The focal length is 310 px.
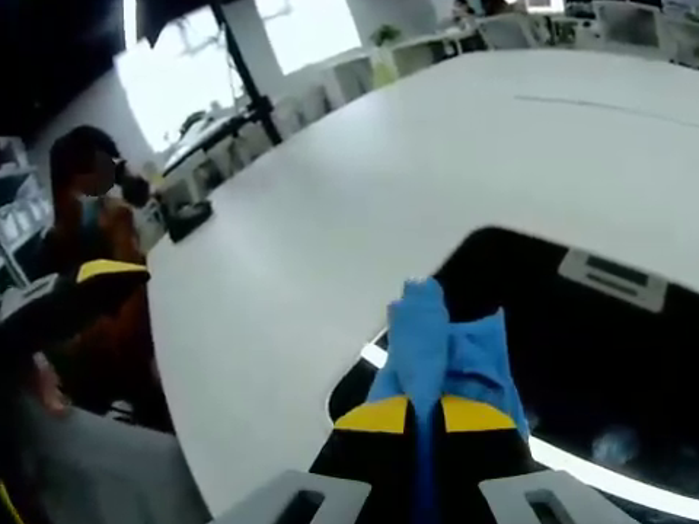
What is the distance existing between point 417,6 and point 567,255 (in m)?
6.314

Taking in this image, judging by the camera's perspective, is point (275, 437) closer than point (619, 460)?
No

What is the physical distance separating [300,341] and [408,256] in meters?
0.094

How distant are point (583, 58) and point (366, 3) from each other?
16.932 ft

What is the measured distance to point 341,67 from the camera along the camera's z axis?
378.6 cm

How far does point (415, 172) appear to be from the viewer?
30.2 cm

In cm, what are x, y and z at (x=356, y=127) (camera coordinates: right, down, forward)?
(0.5, -24.1, 51.8)

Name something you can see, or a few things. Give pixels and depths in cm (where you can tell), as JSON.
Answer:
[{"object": "blue cloth", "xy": [443, 339], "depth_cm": 11.1}, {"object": "person", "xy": [86, 210]}, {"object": "mirror", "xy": [653, 383]}]

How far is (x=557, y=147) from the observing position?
9.44 inches

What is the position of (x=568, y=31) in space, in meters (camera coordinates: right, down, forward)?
(1.915, -2.228, 1.722)

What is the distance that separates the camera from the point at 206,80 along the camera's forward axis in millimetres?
3323

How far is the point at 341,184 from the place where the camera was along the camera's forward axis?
350 millimetres

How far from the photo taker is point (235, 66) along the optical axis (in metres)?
0.755

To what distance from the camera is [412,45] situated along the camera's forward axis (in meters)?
3.106

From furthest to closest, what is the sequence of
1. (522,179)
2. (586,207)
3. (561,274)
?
1. (522,179)
2. (586,207)
3. (561,274)

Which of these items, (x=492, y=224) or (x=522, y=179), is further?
(x=522, y=179)

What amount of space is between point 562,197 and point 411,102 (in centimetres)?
42.6

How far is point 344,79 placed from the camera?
12.716 ft
